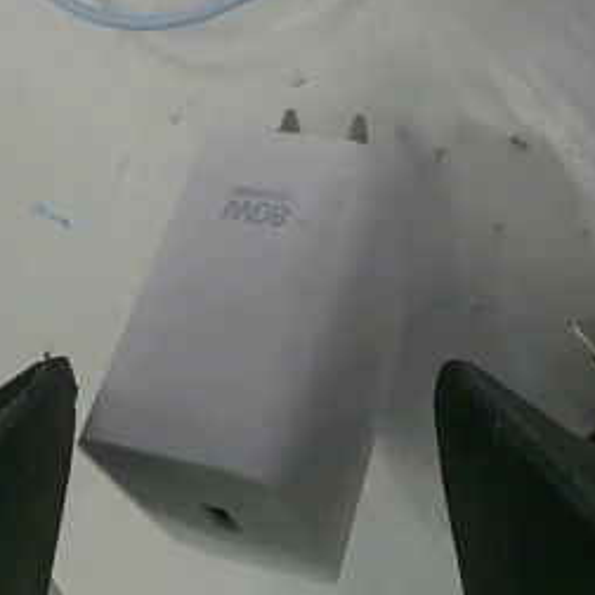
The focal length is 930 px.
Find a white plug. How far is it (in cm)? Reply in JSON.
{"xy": [256, 341], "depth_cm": 13.6}
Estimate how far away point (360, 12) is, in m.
0.183
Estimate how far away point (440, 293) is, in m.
0.179
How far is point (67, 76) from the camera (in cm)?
23.9
